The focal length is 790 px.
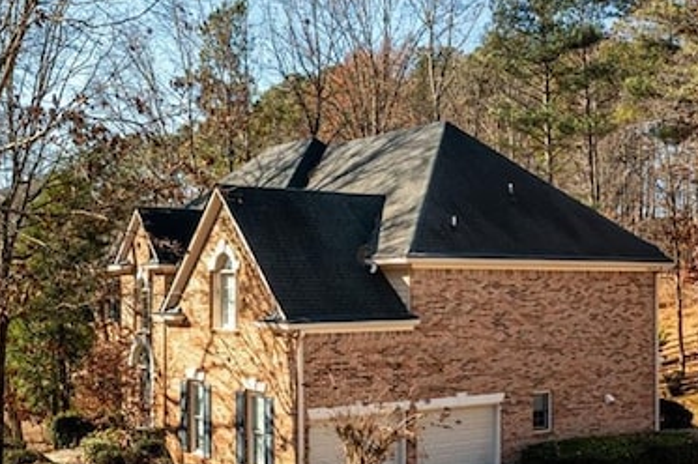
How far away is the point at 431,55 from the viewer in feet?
124

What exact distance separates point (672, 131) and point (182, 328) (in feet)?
68.4

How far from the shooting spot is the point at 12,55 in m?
13.3

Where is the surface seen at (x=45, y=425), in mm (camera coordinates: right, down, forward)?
(-11297, 7217, 28122)

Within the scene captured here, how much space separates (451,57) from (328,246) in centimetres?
2379

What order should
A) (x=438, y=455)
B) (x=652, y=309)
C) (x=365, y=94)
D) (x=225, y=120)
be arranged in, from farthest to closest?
(x=365, y=94), (x=225, y=120), (x=652, y=309), (x=438, y=455)

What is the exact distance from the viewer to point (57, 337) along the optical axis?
92.0ft

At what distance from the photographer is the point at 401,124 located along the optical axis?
41517 millimetres

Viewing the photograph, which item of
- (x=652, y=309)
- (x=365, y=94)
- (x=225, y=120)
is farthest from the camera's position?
(x=365, y=94)

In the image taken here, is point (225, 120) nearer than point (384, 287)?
No

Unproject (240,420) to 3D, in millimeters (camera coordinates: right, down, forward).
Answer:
(-2411, 4189, 17241)

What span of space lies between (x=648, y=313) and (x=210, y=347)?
11.2m

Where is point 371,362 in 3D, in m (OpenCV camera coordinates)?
(0.45, 2.71, 16.44)

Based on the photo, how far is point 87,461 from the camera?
20.8m

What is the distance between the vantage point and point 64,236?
17.2 meters

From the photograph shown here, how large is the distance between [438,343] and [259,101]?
23.6 meters

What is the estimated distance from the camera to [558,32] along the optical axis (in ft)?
114

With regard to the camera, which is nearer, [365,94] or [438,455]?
[438,455]

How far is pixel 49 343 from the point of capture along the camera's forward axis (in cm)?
2715

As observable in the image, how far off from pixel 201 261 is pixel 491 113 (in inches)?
799

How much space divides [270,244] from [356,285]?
205 centimetres

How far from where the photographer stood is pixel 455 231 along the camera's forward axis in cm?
1819

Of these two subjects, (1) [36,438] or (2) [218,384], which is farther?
(1) [36,438]
